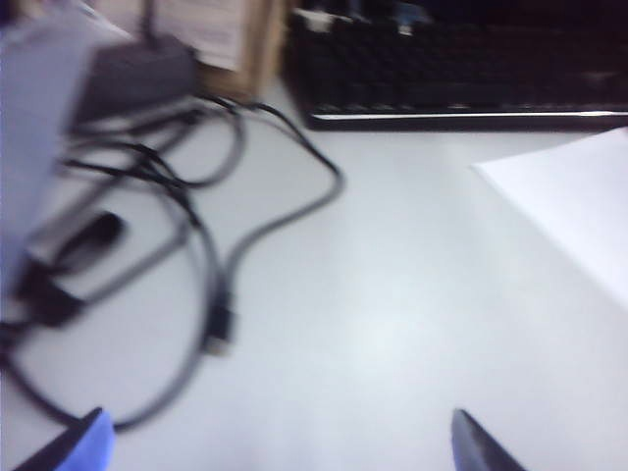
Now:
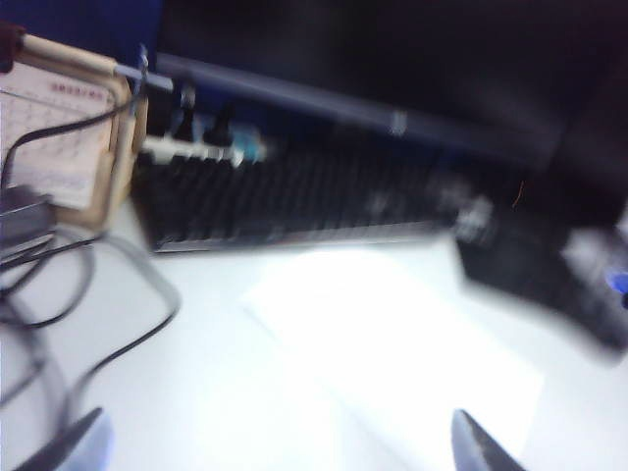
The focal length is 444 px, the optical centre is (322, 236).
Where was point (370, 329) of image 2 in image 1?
[604, 226]
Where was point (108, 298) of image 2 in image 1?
[262, 169]
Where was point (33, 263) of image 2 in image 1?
[179, 129]
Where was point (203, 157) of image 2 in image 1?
[362, 24]
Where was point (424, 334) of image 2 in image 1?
out of view
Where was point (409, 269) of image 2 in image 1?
out of view
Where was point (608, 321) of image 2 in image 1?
out of view
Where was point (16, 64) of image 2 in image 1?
out of view
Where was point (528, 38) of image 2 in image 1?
out of view
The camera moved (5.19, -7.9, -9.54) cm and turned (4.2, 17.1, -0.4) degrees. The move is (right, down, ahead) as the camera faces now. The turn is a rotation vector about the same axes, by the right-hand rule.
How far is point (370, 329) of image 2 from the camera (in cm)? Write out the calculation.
In image 1: (604, 226)
Lens distortion: small
Corrected for the turn = (604, 226) rotated by (-4.2, -17.1, 0.4) degrees = (444, 259)
Disparity in x = 444 - 370 = 74 px
Pixels from centre = 444 - 322 = 122 px
Depth = (focal length × move right - pixels from centre × move ahead) / disparity = (444 × 5.19 - 122 × (-9.54)) / 74 = (2304.36 - (-1163.88)) / 74 = 3468.24 / 74 = 46.9 cm
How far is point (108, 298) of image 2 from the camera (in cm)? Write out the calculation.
In image 1: (262, 169)
Lens distortion: small
Corrected for the turn = (262, 169) rotated by (-4.2, -17.1, 0.4) degrees = (118, 197)
Disparity in y = 197 - 298 = -101 px
Pixels from centre = 197 - 236 = -39 px
Depth = (focal length × move down - pixels from centre × move ahead) / disparity = (444 × (-7.9) - (-39) × (-9.54)) / (-101) = (-3507.6 - 372.06) / (-101) = -3879.66 / (-101) = 38.4 cm
